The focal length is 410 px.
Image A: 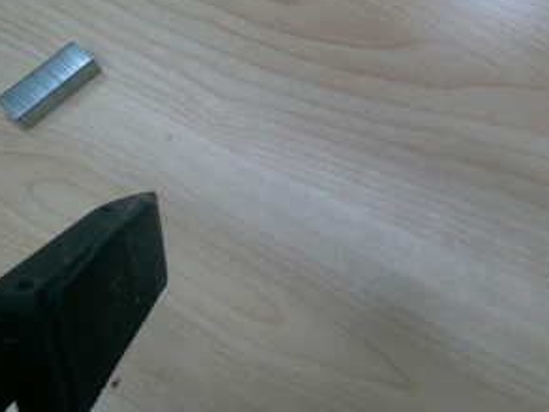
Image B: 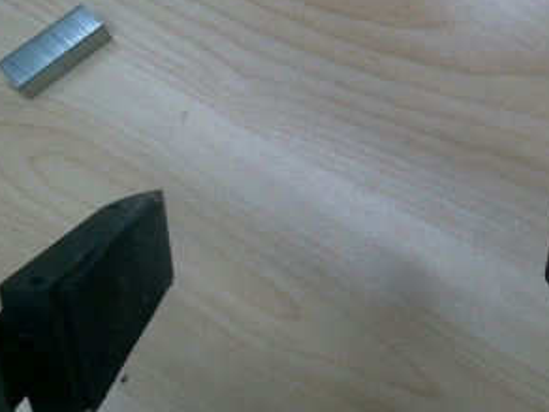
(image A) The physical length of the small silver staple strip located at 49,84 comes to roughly 0.036 metres.
